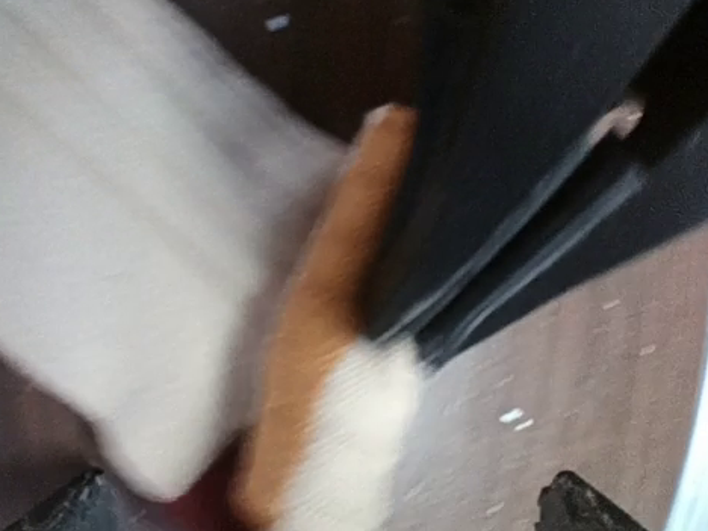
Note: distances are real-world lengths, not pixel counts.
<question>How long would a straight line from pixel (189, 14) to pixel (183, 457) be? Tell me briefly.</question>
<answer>Approximately 3.8 in.</answer>
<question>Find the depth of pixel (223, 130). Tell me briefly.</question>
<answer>4.0 in, roughly.</answer>
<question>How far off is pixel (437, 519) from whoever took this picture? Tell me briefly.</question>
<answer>Estimated at 5.4 in.</answer>
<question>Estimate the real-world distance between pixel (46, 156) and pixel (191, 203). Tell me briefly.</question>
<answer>approx 1.3 in</answer>
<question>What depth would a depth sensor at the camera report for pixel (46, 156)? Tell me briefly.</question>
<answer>About 3.4 in from the camera.</answer>
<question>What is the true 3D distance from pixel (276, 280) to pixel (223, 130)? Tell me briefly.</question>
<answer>Best guess: 1.3 in.</answer>
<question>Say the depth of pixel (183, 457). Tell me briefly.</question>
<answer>Maybe 4.0 in.</answer>
